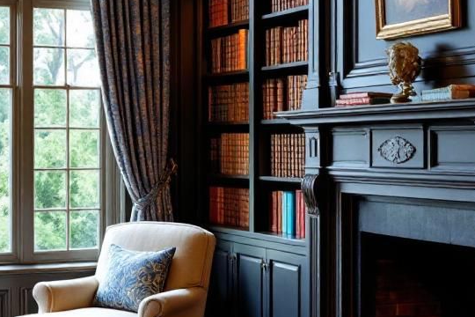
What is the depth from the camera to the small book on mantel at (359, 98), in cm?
431.6
